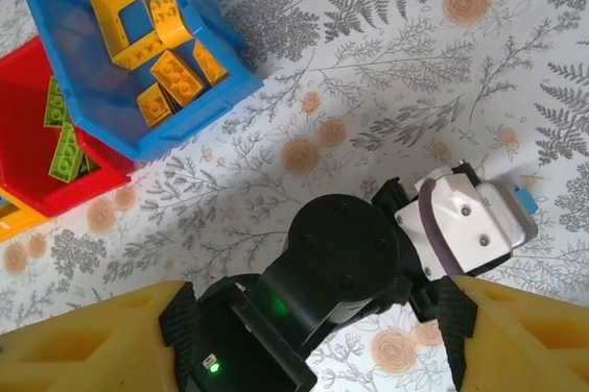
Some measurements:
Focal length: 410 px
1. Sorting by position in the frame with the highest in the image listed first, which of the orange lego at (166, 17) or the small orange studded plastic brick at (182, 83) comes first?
the orange lego
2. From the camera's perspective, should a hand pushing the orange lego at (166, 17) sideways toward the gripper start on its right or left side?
left
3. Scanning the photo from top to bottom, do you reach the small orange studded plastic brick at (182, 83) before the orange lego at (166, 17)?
no
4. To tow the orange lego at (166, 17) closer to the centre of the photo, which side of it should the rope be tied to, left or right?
right
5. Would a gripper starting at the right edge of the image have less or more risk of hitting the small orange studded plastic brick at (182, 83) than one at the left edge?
less
